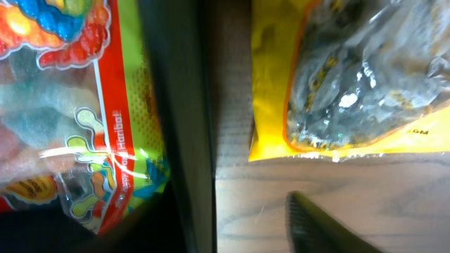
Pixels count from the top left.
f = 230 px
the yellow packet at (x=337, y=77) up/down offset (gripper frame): up by 52 millimetres
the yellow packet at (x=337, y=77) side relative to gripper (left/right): right
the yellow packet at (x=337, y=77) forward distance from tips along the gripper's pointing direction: 13 millimetres
